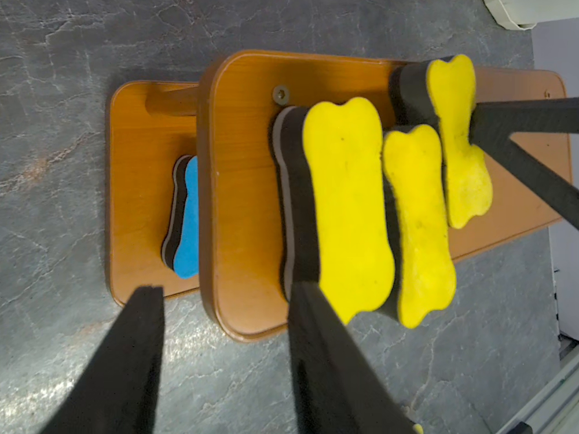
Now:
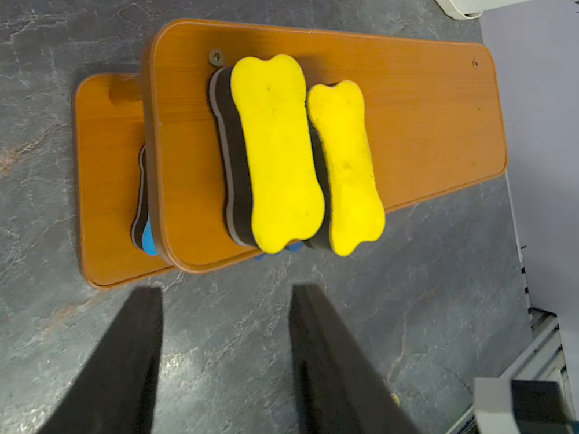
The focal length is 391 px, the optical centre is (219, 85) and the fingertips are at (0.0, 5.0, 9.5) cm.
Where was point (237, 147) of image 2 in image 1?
[303, 205]
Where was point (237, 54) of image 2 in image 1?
[304, 92]
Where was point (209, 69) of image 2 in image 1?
[273, 108]
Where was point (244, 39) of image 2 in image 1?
[311, 73]
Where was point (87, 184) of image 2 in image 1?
[118, 198]
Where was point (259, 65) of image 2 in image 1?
[333, 111]
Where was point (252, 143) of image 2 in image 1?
[322, 203]
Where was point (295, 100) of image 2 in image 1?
[369, 151]
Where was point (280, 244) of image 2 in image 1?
[346, 318]
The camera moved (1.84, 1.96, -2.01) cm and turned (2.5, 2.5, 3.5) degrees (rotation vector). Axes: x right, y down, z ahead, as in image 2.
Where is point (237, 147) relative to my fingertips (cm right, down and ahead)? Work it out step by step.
In image 1: (303, 205)
Lens distortion: small
With the camera's turn undone = (303, 205) rotated by (-2.5, -2.5, -3.5) degrees = (294, 218)
Parallax in y = 218 - 147 = 71 px
Pixels from centre = 218 - 85 = 133 px
Depth = (focal length * move down - pixels from centre * move ahead) / parallax = (391 * 1.96 - 133 * (-2.01)) / 71 = (766.36 - (-267.33)) / 71 = 1033.69 / 71 = 14.6 cm
Right of the camera = (x - centre x) * depth / focal length = (237 - 219) * 14.6 / 391 = 0.7 cm
Down from the camera = (y - centre y) * depth / focal length = (147 - 85) * 14.6 / 391 = 2.3 cm
From the fingertips = (right, down, depth) - fingertips = (0.7, 2.3, 14.6) - (0.0, 5.0, 9.5) = (0.7, -2.7, 5.1) cm
If I closed now, would that point be between the fingertips? no
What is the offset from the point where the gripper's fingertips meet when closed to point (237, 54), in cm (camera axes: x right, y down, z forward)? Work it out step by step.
In image 1: (304, 92)
Lens distortion: small
With the camera's turn undone = (304, 92) rotated by (-2.5, -2.5, -3.5) degrees = (287, 104)
Parallax in x = 287 - 237 = 50 px
Pixels from centre = 287 - 219 = 68 px
Depth = (focal length * move right - pixels from centre * move ahead) / parallax = (391 * 1.84 - 68 * (-2.01)) / 50 = (719.44 - (-136.68)) / 50 = 856.12 / 50 = 17.1 cm
Right of the camera ~ 0.8 cm
Down from the camera ~ -1.2 cm
From the fingertips = (right, down, depth) - fingertips = (0.8, -1.2, 17.1) - (0.0, 5.0, 9.5) = (0.8, -6.2, 7.6) cm
If I closed now, would that point be between the fingertips? no
